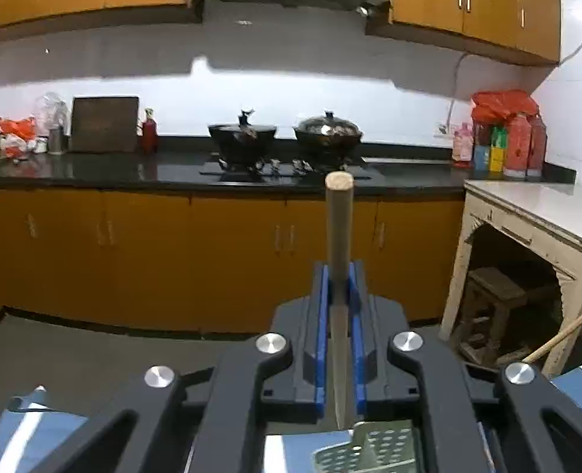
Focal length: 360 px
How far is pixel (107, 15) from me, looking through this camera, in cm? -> around 132.2 cm
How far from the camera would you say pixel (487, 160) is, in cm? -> around 180.7 cm
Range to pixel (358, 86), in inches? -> around 70.6 in
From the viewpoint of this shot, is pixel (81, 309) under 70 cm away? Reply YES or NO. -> NO
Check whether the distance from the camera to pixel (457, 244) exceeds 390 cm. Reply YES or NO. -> NO
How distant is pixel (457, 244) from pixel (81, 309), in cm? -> around 180.7 cm
